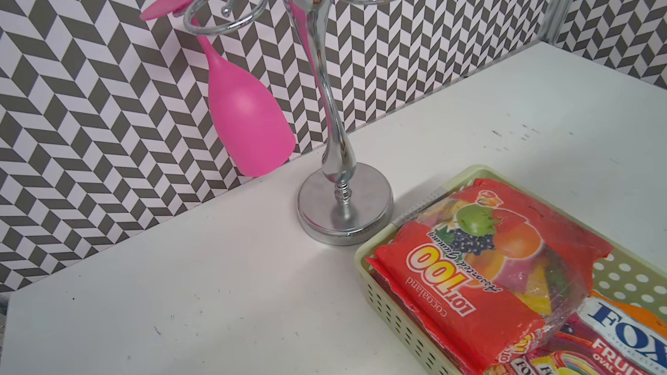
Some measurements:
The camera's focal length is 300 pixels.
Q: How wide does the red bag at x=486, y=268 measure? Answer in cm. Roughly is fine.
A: Approximately 17 cm.
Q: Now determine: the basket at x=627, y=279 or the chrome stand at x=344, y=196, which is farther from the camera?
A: The chrome stand lies farther out.
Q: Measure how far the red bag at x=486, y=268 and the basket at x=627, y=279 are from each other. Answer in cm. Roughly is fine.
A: It comes to 16 cm.
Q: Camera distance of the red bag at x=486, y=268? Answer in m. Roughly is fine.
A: I'd say 0.27 m.
